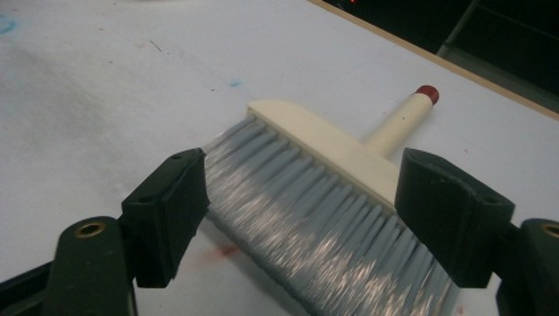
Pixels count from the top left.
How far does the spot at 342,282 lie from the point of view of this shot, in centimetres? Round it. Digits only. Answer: 13
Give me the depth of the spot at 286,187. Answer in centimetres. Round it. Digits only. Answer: 16
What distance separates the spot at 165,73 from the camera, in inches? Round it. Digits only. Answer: 9
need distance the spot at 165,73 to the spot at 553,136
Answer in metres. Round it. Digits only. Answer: 0.39
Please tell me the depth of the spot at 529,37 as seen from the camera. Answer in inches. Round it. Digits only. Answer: 48
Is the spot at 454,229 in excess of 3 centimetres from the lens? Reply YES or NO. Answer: YES
